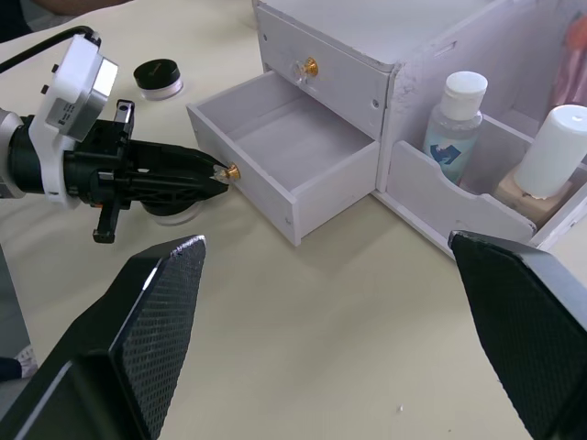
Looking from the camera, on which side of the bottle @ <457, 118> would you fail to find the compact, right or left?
right

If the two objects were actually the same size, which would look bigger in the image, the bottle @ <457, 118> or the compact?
the bottle

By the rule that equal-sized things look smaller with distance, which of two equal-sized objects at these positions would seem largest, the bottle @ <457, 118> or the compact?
the bottle

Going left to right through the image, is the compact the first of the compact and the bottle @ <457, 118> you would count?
yes

